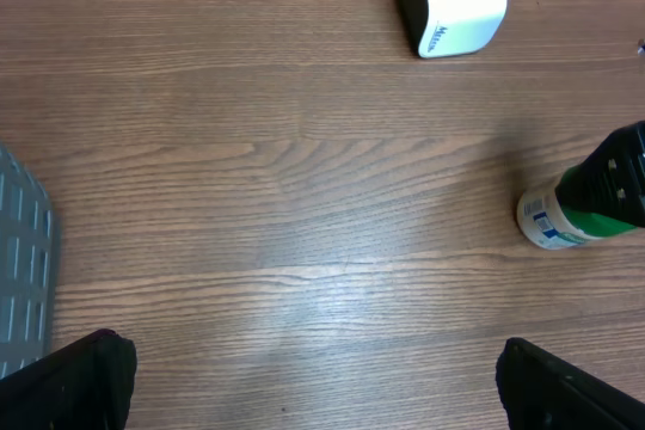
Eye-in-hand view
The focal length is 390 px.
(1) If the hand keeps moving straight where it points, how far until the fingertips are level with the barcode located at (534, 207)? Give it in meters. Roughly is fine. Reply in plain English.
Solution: The approach depth from the fingertips to the barcode located at (534, 207) is about 0.26 m.
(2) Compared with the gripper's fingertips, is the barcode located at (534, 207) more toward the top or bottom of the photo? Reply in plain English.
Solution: The barcode located at (534, 207) is closer to the top edge than the gripper's fingertips.
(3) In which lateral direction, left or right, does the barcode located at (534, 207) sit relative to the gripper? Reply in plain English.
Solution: To reach the barcode located at (534, 207), the hand has to go right.
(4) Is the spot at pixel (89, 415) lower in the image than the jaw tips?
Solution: Yes.
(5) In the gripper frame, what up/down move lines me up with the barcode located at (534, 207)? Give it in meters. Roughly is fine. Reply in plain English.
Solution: For the arm to point straight at the barcode located at (534, 207), its up/down shift in the end effector's frame is 0.08 m down.
